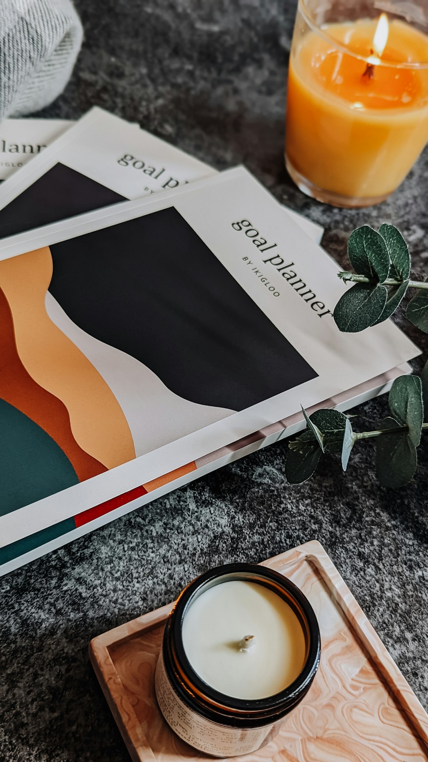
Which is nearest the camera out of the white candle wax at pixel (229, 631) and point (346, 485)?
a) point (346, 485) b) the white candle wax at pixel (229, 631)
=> b
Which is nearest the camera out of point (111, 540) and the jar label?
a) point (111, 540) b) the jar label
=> b
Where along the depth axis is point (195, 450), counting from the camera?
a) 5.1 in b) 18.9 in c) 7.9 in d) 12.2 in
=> b
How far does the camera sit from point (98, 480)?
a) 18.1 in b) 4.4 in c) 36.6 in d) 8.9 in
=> a
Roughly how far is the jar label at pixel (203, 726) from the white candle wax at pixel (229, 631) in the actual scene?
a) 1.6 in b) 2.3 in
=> a
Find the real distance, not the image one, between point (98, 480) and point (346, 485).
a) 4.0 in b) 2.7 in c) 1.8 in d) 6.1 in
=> d
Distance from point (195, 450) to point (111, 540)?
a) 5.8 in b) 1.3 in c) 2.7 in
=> c
